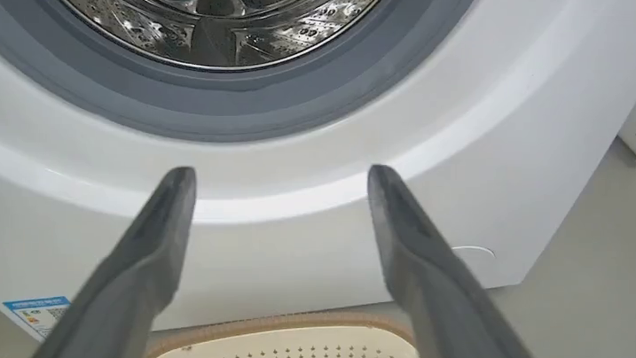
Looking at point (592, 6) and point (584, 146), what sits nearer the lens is point (592, 6).
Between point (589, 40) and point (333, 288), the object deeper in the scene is point (333, 288).
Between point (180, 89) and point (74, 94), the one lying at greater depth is point (180, 89).
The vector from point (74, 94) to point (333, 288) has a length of 13 inches.
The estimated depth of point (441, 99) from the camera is 14 inches.
